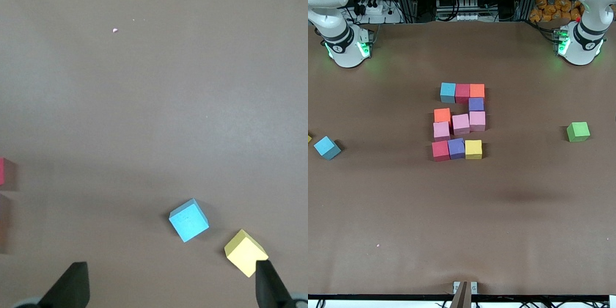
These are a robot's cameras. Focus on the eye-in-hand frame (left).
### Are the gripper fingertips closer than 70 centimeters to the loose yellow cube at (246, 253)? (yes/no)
yes

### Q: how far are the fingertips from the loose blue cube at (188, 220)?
roughly 0.416 meters

